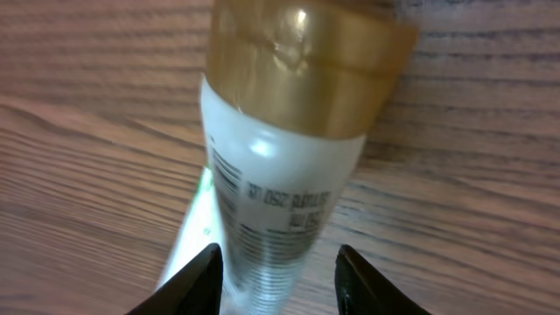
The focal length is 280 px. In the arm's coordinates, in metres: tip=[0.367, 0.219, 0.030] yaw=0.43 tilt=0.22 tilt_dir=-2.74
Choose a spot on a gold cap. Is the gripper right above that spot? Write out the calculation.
Gold cap: at (308, 57)
Spot straight below the gripper: (295, 201)
Gap right in the image ≈ 0.006 m
Gap up in the image ≈ 0.063 m
Image right, in the arm's axes = (cos(yaw), sin(yaw)) = (cos(0.43), sin(0.43)) = (0.909, 0.417)
Image up, in the arm's axes = (-sin(yaw), cos(yaw)) = (-0.417, 0.909)
Move = gap right * image right + gap up * image up = 0.006 * (0.909, 0.417) + 0.063 * (-0.417, 0.909) = (-0.021, 0.060) m
New position = tip + move = (0.367, 0.219) + (-0.021, 0.060) = (0.346, 0.279) m
Distance to move = sqrt((-0.021)^2 + 0.060^2) = 0.064 m
Lined up (within 0.02 m)? 0.064 >= 0.02, so no
